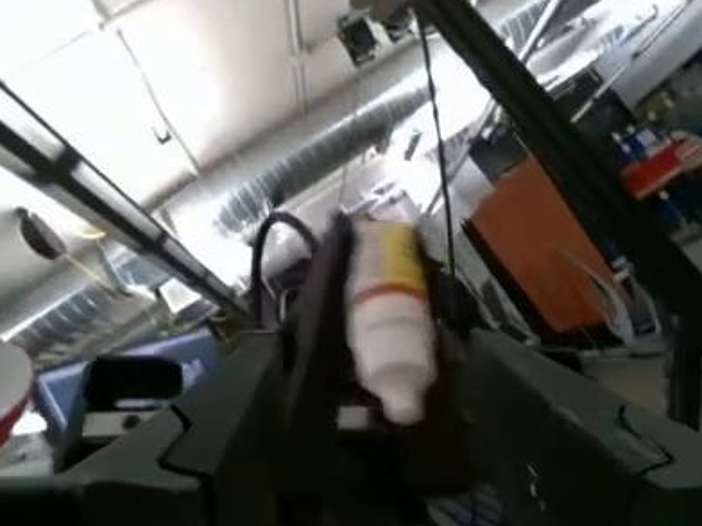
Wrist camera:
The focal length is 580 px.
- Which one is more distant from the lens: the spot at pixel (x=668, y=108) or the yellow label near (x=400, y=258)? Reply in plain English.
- The spot at pixel (x=668, y=108) sits farther back.
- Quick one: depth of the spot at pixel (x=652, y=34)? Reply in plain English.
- Its depth is about 5.05 meters.
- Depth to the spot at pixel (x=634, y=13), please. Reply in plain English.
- Approximately 4.85 meters.
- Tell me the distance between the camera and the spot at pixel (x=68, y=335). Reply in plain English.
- It's 3.74 meters away.
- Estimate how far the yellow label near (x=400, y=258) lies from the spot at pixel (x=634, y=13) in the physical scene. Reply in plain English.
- It's about 5.66 meters.
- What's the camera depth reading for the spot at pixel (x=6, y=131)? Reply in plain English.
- It's 1.94 meters away.
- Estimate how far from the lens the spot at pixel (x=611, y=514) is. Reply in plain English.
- I'd say 0.06 meters.
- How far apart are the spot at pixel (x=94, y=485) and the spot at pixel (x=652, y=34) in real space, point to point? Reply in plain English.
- Approximately 5.98 meters.
